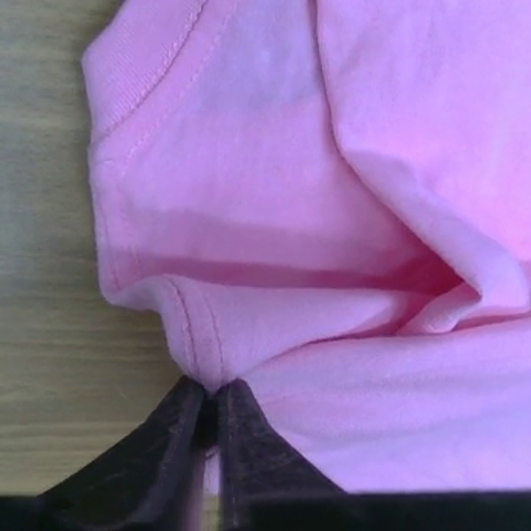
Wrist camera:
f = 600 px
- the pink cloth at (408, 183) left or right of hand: right
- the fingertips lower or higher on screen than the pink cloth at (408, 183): lower
